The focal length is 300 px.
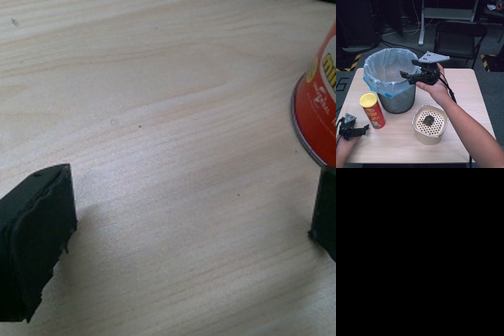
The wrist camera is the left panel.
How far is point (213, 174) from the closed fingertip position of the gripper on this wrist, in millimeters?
9

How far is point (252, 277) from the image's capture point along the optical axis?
9.8 centimetres

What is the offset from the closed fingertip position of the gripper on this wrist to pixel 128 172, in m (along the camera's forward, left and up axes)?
(0.003, 0.025, 0.006)

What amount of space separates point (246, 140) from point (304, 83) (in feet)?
0.10

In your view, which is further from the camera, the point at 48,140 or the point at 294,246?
the point at 48,140

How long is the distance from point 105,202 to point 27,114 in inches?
2.16

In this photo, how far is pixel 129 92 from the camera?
0.442 feet

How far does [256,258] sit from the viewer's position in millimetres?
101

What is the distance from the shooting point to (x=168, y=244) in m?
0.10

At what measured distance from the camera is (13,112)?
13.0 centimetres

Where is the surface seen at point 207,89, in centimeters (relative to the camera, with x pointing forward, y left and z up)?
(13.6, -1.8, 3.5)

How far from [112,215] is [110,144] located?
0.03 meters

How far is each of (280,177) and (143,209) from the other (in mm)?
53

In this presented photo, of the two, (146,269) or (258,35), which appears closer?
(146,269)

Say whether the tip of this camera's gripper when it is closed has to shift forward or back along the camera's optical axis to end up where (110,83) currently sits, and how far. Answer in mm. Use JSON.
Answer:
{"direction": "forward", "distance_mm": 24}

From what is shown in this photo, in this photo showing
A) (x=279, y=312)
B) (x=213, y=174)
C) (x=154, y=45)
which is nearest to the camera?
(x=279, y=312)

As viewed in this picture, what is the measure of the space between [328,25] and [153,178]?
0.412ft

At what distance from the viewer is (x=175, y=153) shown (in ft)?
0.40

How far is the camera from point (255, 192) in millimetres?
112

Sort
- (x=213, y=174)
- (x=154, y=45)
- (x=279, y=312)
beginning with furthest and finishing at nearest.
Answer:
1. (x=154, y=45)
2. (x=213, y=174)
3. (x=279, y=312)

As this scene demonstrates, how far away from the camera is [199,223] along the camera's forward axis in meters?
0.11

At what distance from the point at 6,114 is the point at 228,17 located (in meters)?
0.12

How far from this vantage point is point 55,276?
0.10m

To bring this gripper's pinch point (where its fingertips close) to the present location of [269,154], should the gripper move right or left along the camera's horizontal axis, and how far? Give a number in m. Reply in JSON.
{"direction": "right", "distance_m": 0.030}

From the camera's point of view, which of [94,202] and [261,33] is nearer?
[94,202]

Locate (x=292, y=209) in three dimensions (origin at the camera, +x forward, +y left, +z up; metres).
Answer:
(0.109, -0.045, -0.015)

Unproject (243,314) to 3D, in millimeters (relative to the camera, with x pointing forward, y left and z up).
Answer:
(93, -23, -45)
